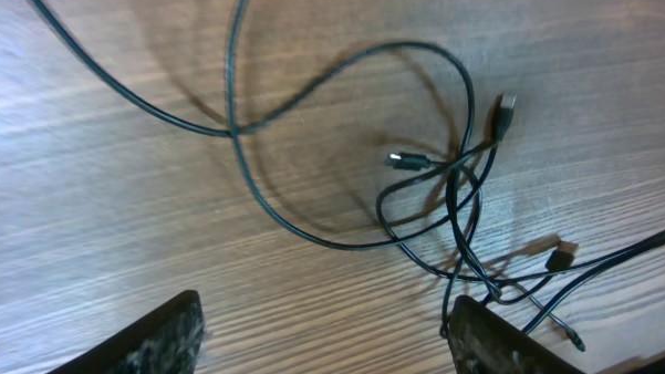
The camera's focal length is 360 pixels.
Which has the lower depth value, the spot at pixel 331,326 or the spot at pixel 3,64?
spot at pixel 3,64

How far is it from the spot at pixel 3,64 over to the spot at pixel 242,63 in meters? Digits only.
0.097

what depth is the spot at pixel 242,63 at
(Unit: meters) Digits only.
0.173

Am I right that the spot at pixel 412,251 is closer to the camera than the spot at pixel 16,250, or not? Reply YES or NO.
NO

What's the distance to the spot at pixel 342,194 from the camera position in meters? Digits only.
0.211

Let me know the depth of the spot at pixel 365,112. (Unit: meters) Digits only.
0.198

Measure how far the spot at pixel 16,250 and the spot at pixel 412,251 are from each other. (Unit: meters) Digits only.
0.217

